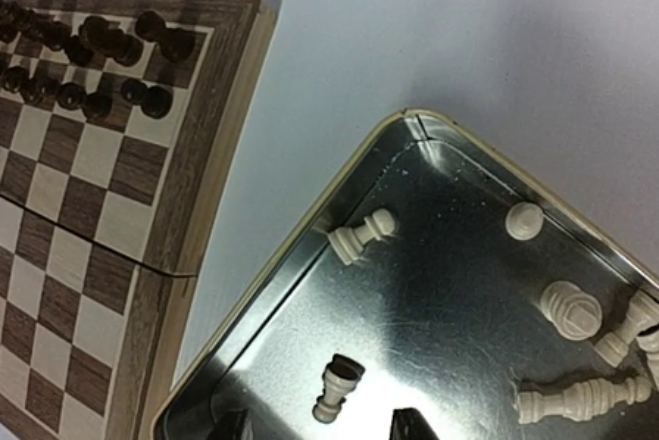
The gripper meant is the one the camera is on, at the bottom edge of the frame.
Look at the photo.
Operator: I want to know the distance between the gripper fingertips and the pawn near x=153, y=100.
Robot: About 184 millimeters.
